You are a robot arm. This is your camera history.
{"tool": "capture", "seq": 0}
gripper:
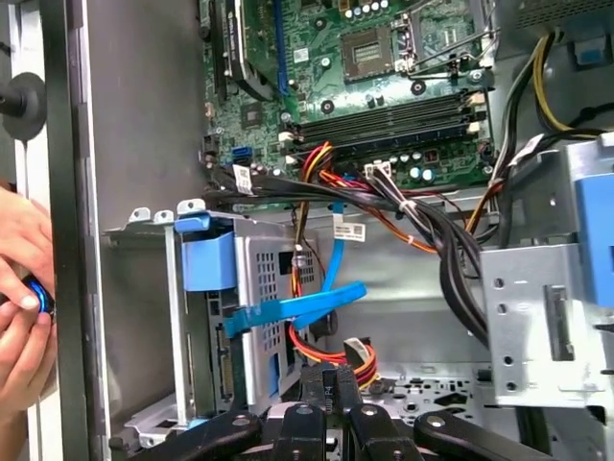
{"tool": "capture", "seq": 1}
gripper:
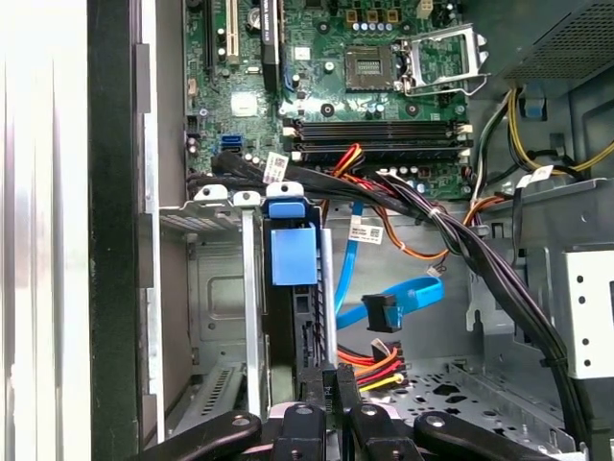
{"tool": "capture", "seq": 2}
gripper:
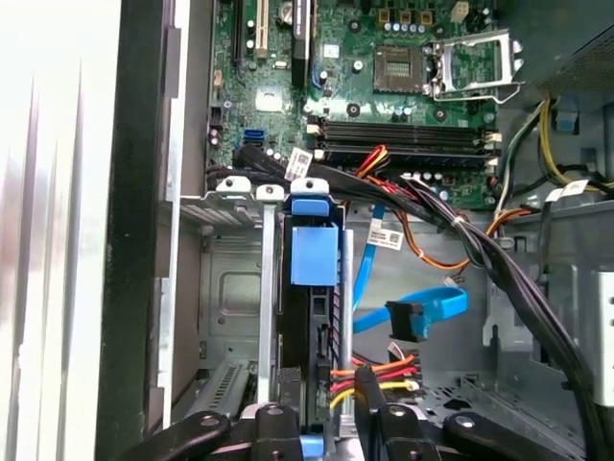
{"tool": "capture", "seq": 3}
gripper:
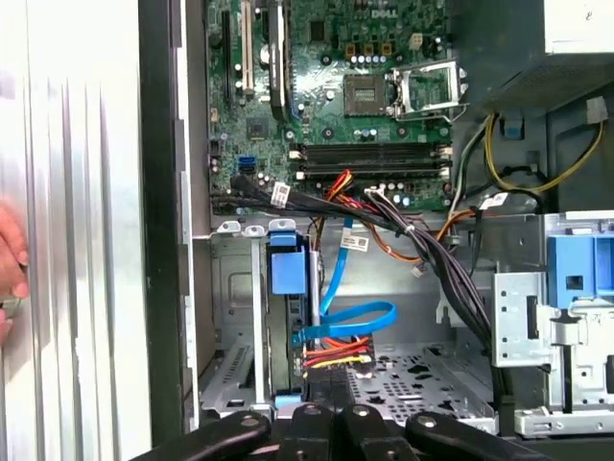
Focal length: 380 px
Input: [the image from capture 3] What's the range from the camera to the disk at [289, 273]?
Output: Roughly 24.4 cm from the viewpoint.
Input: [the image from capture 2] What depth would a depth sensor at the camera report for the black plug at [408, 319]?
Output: It's 14.3 cm away.
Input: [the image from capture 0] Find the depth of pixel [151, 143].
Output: Estimated at 29.1 cm.
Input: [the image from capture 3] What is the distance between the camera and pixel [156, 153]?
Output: Roughly 22.5 cm from the viewpoint.
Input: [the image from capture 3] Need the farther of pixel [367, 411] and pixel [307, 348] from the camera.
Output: That's pixel [307, 348].
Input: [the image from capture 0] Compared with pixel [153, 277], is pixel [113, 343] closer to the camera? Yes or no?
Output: Yes.
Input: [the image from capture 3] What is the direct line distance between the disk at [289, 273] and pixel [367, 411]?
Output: I'd say 13.6 cm.
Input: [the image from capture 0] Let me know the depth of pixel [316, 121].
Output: I'd estimate 32.6 cm.
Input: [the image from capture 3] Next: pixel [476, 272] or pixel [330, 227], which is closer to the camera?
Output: That's pixel [476, 272].
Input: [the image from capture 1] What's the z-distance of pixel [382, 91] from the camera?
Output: Approximately 33.1 cm.
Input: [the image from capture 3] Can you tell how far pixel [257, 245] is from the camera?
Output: Close to 24.6 cm.
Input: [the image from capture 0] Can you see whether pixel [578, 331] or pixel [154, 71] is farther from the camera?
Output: Pixel [154, 71], it's more distant.
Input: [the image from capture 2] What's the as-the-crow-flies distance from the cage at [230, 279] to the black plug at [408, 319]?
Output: roughly 20.3 cm
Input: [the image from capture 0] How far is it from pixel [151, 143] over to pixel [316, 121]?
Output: I get 13.5 cm.
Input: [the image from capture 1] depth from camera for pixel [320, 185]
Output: About 25.1 cm.
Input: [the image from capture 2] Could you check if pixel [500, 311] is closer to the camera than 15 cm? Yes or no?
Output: No.
